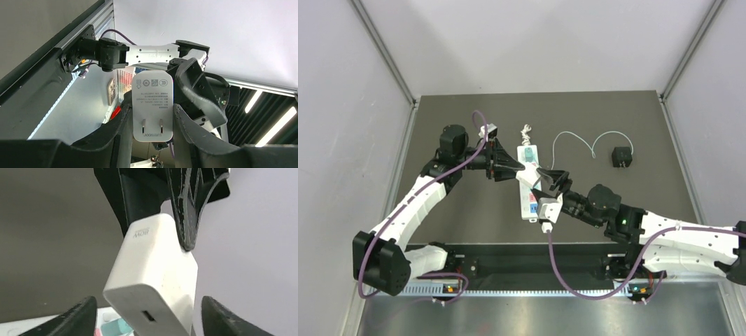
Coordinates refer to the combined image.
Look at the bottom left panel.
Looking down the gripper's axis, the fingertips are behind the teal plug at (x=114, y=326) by 5 in.
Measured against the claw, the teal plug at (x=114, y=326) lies left.
